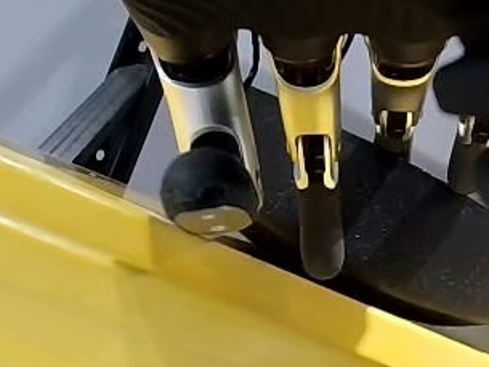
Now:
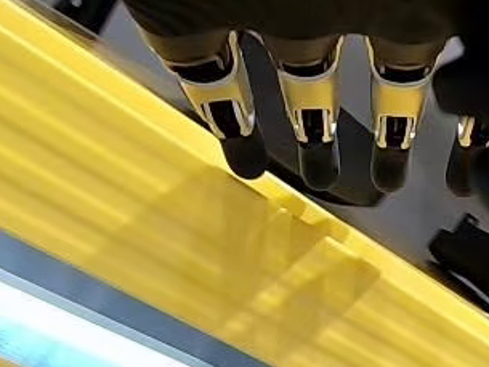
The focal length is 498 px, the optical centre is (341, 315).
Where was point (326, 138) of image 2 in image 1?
on the gripper
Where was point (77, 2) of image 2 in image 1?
[101, 155]
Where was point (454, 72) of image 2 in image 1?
on the gripper
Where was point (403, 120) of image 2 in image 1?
on the gripper
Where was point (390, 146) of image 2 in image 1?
on the gripper
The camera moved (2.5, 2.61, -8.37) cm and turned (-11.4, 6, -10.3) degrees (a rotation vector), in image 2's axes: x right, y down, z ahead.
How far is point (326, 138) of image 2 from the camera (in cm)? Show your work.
Match in image 1: it moves with the camera, so can't triangulate
Depth by eye ≈ 15.8 cm
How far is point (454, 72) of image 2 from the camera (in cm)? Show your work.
Match in image 1: it moves with the camera, so can't triangulate
Depth by eye ≈ 6.1 cm
